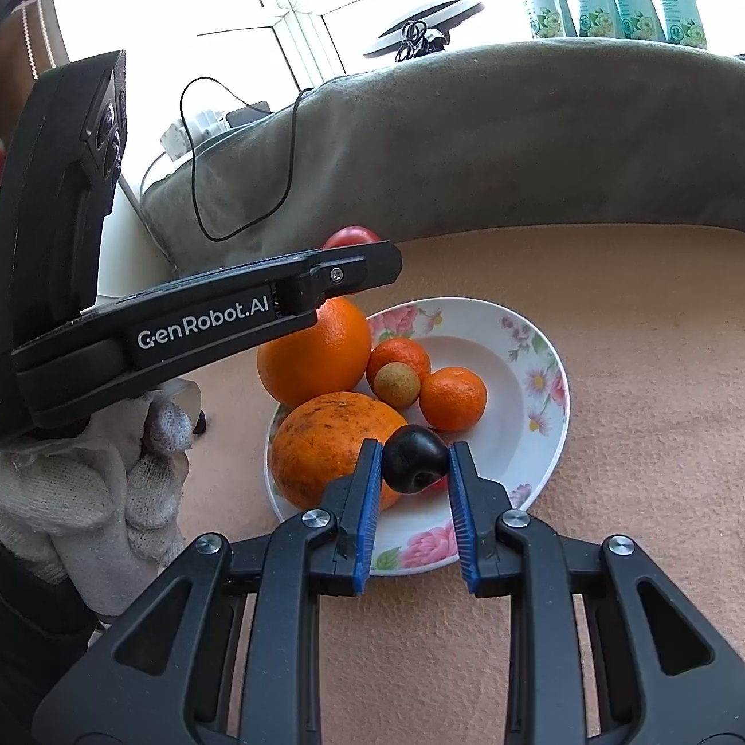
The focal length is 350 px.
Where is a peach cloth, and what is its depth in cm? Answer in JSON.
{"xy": [666, 402], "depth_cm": 16.3}
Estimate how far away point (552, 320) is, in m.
0.234
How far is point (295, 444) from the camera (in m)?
0.145
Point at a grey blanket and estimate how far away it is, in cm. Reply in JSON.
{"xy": [523, 132], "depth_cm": 23.0}
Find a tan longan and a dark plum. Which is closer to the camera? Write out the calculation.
Tan longan: at (397, 384), depth ≈ 18.4 cm
Dark plum: at (414, 459), depth ≈ 11.2 cm
Compare the depths: 11.2 < 18.4
Answer: dark plum
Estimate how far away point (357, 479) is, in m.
0.096
